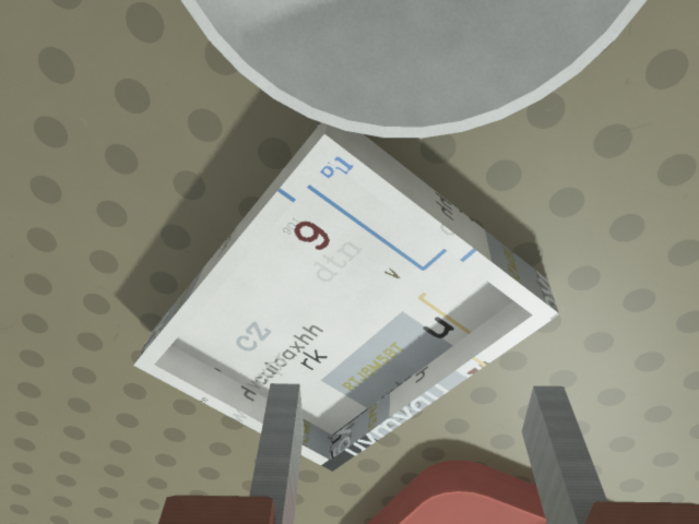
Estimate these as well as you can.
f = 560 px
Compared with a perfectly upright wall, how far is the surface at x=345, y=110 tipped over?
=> approximately 20 deg
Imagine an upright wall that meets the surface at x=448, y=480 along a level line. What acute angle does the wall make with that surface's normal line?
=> approximately 90 deg
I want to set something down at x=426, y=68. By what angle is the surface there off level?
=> approximately 46 deg
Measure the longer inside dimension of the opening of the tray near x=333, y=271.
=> approximately 117 mm
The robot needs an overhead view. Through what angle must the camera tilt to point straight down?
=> approximately 36 deg
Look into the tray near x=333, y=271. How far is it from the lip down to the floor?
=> approximately 13 mm
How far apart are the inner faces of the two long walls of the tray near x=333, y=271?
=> approximately 89 mm
